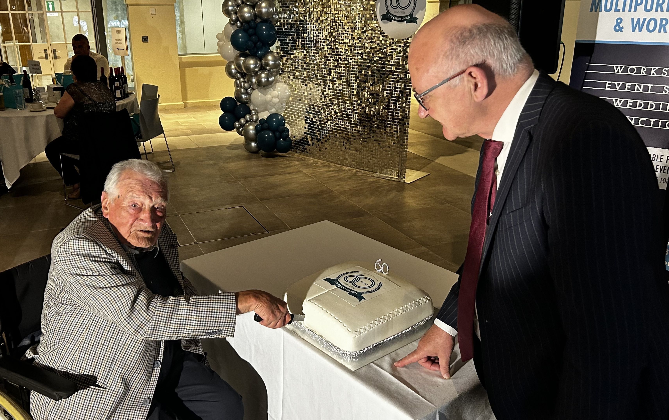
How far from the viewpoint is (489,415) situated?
1.54 metres

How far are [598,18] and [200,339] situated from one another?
2289 millimetres

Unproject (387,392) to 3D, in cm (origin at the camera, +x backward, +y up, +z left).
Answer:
(-138, -46, -13)

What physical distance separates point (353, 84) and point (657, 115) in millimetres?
4276

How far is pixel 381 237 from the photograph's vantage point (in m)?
4.60

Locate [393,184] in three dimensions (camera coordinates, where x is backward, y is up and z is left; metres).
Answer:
(-6.17, 0.28, -0.66)

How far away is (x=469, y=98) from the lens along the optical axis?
111cm

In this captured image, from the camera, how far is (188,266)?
2.29 metres

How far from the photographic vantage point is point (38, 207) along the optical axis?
5285 millimetres

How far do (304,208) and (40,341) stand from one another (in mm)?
3552

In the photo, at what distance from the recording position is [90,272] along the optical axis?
1633 millimetres

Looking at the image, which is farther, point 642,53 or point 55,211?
point 55,211

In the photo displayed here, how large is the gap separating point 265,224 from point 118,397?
10.6 feet

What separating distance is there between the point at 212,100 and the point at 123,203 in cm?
1018

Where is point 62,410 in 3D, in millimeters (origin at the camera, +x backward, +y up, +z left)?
(-1679, -613, 830)

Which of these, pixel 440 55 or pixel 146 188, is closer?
pixel 440 55

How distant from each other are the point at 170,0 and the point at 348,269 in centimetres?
997

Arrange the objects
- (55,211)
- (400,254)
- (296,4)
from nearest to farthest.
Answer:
(400,254) → (55,211) → (296,4)

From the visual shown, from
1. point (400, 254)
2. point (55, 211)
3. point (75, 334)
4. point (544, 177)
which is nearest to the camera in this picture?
point (544, 177)

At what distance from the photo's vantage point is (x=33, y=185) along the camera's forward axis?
19.6 feet

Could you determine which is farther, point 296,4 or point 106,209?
point 296,4

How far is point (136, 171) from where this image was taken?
6.07 ft

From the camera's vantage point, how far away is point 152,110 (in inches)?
245
